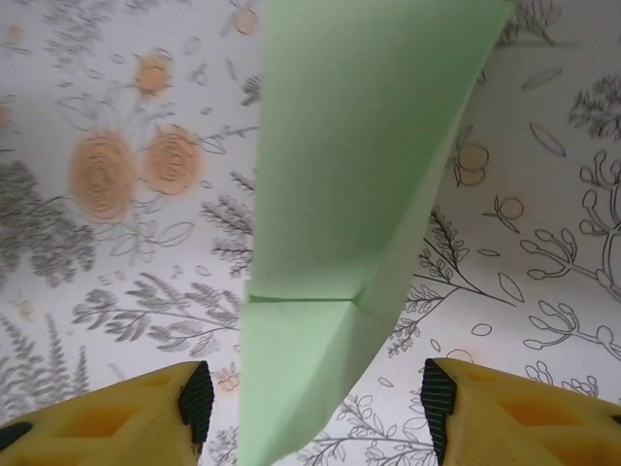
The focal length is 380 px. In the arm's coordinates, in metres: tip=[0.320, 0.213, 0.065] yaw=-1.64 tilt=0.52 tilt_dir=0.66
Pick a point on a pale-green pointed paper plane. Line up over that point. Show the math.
Pale-green pointed paper plane: pixel (370, 82)
Where the gripper would land: (364, 321)
Offset right in the picture ≈ 0.004 m
Offset up in the picture ≈ 0.085 m
Picture right, in the arm's axes = (cos(yaw), sin(yaw)) = (cos(-1.64), sin(-1.64)) = (-0.069, -0.998)
Picture up, in the arm's axes = (-sin(yaw), cos(yaw)) = (0.998, -0.069)
Move = offset right · picture right + offset up · picture up = 0.004 · (-0.069, -0.998) + 0.085 · (0.998, -0.069) = (0.085, -0.010) m
Target = tip + move = (0.320, 0.213) + (0.085, -0.010) = (0.405, 0.203) m
Distance to move = √(0.085² + (-0.010)²) = 0.086 m
Lined up to begin with (within 0.02 m)? 0.086 ≥ 0.02, so no
